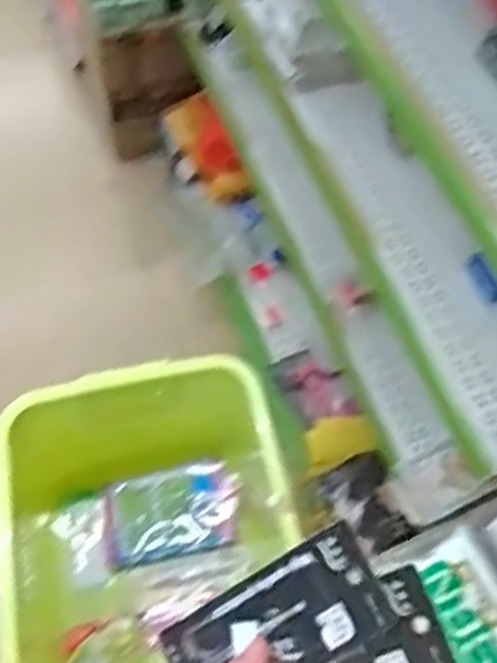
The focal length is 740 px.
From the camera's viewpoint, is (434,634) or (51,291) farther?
(51,291)

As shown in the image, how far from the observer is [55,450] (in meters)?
1.281

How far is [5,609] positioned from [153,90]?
4.346 ft

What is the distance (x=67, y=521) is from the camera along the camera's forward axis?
129.4cm

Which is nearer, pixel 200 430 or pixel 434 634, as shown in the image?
pixel 434 634

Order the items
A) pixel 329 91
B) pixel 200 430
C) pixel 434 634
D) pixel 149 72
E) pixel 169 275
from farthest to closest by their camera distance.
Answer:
pixel 169 275 > pixel 149 72 > pixel 200 430 > pixel 329 91 > pixel 434 634

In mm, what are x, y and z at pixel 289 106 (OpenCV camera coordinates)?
(67, -367, 1164)

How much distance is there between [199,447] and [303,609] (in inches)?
35.35

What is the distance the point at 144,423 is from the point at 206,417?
10.6 centimetres

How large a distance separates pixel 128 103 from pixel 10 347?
0.818 metres

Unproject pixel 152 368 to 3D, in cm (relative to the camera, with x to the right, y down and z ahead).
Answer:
(-14.8, 5.4, 116.6)

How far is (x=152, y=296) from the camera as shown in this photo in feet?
7.189

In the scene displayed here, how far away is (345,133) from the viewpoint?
3.733ft

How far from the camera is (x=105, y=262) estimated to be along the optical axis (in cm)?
227.8

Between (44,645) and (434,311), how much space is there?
0.797 metres

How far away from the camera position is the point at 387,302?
1.092m

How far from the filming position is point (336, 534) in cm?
48.0

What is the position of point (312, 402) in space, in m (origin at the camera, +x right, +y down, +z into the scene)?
(0.137, 0.146, 1.608)

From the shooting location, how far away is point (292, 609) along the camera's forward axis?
1.548 ft

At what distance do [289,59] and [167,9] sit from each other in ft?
2.215

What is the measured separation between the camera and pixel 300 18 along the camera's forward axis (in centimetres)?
111.1

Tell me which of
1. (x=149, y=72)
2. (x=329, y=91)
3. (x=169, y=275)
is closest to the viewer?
(x=329, y=91)

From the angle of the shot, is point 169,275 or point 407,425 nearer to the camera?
point 407,425
